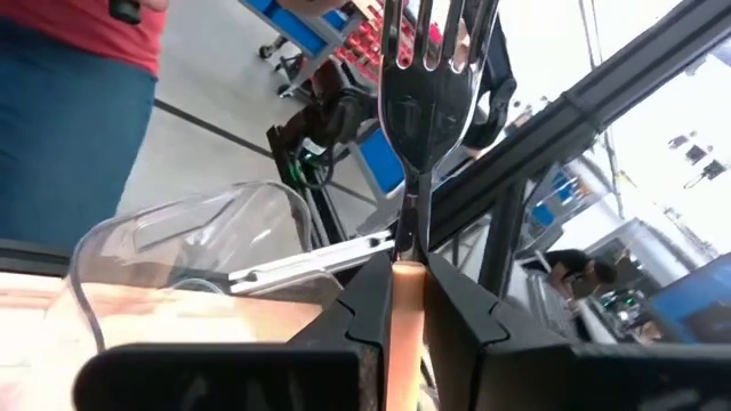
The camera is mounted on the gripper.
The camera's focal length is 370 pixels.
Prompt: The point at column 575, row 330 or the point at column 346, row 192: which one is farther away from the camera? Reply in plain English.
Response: Of the point at column 575, row 330 and the point at column 346, row 192, the camera is farther from the point at column 346, row 192.

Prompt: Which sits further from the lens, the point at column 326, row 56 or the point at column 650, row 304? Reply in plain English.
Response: Comparing the point at column 326, row 56 and the point at column 650, row 304, the more distant object is the point at column 326, row 56.

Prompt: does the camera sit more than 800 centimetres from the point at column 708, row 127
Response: no

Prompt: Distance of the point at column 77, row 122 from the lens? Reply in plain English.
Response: The depth of the point at column 77, row 122 is 44.9 centimetres.

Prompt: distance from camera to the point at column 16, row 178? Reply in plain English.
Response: The camera depth at the point at column 16, row 178 is 38.0 centimetres.

